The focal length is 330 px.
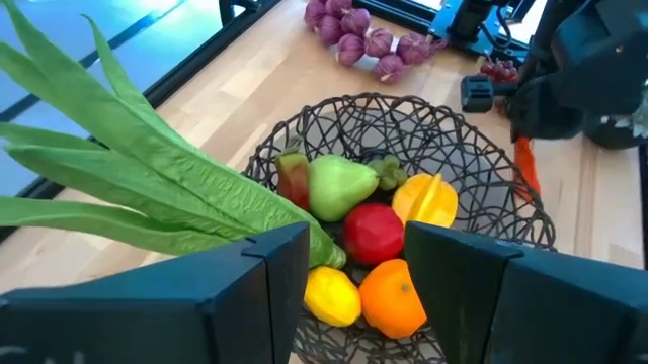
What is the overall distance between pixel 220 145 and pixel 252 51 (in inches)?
8.49

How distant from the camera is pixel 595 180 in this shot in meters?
0.515

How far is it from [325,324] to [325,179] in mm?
152

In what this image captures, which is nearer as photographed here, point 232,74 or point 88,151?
point 88,151

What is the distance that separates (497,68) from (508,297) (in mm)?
623

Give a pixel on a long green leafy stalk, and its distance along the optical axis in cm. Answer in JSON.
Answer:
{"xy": [152, 182], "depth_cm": 17.1}

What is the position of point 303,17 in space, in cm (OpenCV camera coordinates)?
(-4.7, -33.5, 64.9)

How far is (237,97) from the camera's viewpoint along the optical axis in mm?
513

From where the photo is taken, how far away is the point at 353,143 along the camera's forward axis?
462 mm

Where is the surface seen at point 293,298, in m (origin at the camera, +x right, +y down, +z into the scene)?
(-0.009, 0.030, 0.087)

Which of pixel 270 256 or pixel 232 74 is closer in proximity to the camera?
pixel 270 256

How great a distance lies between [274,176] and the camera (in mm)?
379

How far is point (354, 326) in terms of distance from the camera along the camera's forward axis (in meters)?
0.340

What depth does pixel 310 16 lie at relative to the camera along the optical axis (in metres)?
0.602

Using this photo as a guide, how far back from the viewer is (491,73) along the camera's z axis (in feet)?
1.901

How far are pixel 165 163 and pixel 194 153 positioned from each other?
1.8 centimetres

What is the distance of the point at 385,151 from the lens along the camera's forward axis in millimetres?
440

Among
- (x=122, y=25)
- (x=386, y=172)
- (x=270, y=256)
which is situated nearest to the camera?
(x=270, y=256)
